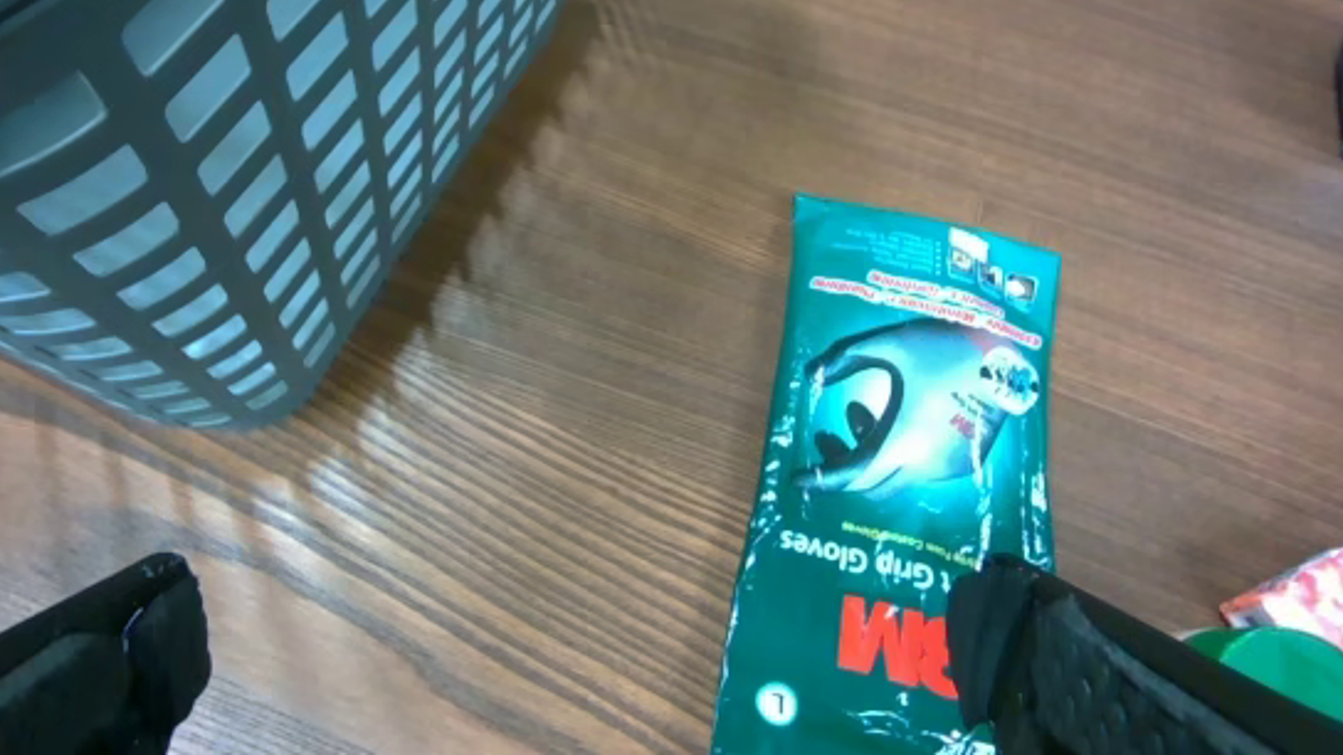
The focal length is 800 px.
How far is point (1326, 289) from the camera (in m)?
0.44
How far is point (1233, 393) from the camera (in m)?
0.40
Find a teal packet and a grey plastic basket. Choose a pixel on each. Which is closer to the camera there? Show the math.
Teal packet: at (902, 487), depth ~ 35.4 cm
Grey plastic basket: at (146, 117), depth ~ 16.6 cm
Comparison: 16.6 < 35.4
Answer: grey plastic basket
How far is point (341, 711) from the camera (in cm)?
31.7
